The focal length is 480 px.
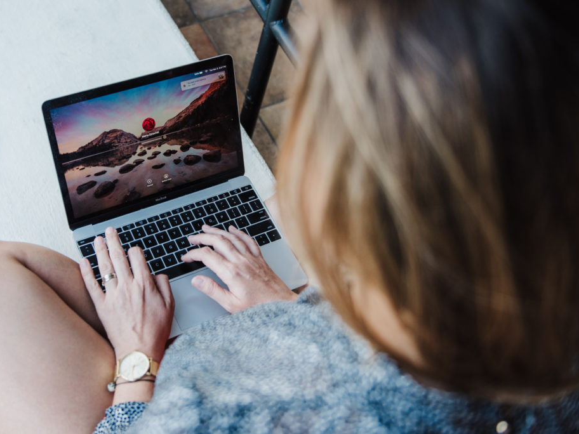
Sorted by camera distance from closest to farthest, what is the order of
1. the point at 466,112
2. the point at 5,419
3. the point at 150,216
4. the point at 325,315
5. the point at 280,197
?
the point at 466,112 < the point at 280,197 < the point at 325,315 < the point at 5,419 < the point at 150,216

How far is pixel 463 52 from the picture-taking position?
278 mm

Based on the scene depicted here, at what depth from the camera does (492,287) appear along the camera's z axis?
0.33 m

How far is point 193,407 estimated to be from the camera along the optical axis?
0.47 m

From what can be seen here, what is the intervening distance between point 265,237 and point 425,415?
1.64ft

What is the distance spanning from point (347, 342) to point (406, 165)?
0.24 meters

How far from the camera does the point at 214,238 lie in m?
0.80

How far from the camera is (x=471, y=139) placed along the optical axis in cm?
28

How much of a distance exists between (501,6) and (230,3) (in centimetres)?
193

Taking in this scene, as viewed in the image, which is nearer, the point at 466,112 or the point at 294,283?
the point at 466,112

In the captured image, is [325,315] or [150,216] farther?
[150,216]

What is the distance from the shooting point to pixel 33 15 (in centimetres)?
101

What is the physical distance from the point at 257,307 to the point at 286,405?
18 cm

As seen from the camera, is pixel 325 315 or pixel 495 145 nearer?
pixel 495 145

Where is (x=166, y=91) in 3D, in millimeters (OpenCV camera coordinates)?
(-190, -193, 747)

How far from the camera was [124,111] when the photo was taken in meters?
0.74

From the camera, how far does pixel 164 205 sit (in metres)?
0.85

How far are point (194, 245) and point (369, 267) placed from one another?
0.53 metres

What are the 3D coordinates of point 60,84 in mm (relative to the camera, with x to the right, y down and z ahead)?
(-443, -258, 939)

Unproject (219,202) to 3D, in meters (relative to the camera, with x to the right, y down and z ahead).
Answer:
(-0.12, -0.03, 0.87)

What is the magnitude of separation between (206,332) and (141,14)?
0.76m

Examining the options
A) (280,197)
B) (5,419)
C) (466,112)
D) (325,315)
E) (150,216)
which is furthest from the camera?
(150,216)

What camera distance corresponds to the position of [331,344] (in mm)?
491
